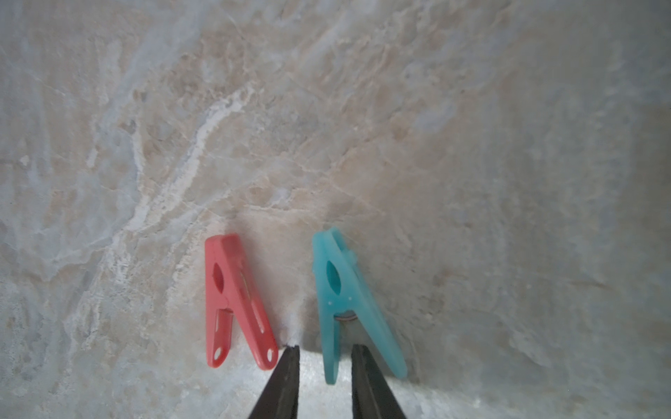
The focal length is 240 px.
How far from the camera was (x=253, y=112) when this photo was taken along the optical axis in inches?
3.82

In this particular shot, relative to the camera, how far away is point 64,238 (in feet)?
0.440

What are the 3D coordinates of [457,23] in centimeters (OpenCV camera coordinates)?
(4.3, -6.0, 7.6)

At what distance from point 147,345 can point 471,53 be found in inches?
7.51

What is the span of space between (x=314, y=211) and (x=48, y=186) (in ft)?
0.514

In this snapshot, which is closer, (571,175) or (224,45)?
(571,175)

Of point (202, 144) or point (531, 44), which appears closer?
point (531, 44)

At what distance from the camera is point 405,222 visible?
0.087 meters

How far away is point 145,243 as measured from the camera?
0.392 feet

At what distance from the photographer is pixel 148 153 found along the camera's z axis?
0.369 ft

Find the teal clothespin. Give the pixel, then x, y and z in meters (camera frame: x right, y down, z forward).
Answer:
[343,286], at (0.006, 0.022, 0.083)

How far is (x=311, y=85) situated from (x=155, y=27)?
0.078 meters

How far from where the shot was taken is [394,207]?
0.286 feet

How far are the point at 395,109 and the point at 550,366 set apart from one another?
9.8 centimetres

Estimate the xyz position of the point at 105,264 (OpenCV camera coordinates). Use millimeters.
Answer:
(-121, 22, 128)

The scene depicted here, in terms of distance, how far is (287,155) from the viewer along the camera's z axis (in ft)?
0.313

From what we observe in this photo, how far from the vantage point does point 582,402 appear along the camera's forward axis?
7.9 centimetres
